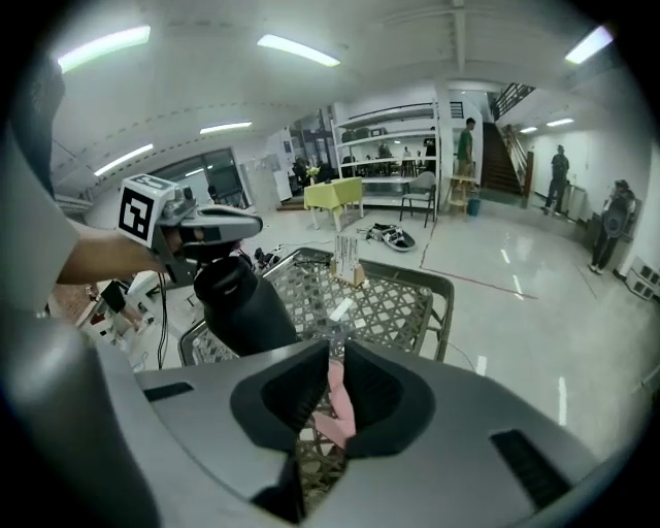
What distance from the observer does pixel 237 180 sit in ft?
14.136

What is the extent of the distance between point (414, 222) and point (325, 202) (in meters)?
1.443

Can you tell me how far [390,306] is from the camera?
36.7cm

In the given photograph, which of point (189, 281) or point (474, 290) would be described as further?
point (474, 290)

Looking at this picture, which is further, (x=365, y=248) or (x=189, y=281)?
(x=365, y=248)

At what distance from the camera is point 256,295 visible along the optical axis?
22.3cm

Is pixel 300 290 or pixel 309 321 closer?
pixel 309 321

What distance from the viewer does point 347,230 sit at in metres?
2.449

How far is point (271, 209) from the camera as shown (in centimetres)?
494.5

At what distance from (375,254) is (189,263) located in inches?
67.65

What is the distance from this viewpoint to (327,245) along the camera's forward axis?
212.5 cm

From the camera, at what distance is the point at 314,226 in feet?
9.454

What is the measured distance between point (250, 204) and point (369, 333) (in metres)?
5.800

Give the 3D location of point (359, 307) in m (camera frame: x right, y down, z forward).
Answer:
(0.066, 0.108, 0.386)

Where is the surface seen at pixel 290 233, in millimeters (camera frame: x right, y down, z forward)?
(-801, -591, 2827)

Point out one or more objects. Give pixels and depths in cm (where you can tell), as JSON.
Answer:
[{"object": "pink cloth", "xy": [341, 406]}, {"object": "black kettle", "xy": [242, 304], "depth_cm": 20.5}]

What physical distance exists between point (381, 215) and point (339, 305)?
2.764 meters

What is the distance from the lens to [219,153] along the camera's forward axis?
3.573 meters
